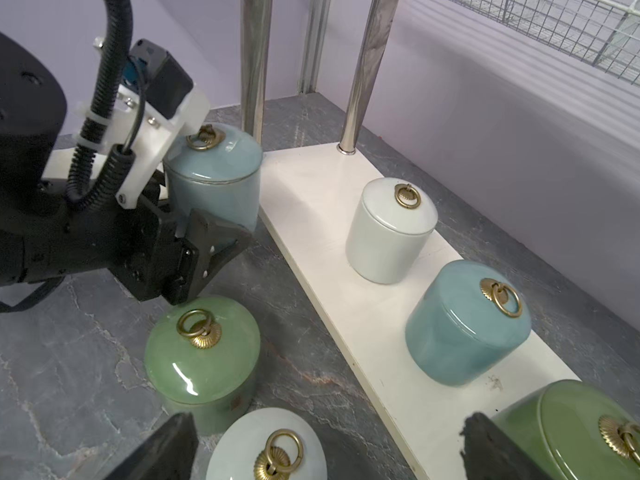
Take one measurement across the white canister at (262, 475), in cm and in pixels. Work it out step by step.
Real size ≈ 7.4 cm
Edge pixels: (206, 475), (326, 475)
Apparent size = 326 − 206 = 120 px
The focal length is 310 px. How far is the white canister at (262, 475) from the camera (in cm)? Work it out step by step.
Depth = focal length × real size / apparent size = 310 × 7.4 / 120 = 19.1 cm
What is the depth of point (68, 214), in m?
0.171
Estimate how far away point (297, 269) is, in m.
0.323
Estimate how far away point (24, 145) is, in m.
0.116
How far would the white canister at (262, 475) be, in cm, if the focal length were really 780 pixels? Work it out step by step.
Depth = focal length × real size / apparent size = 780 × 7.4 / 120 = 48.1 cm
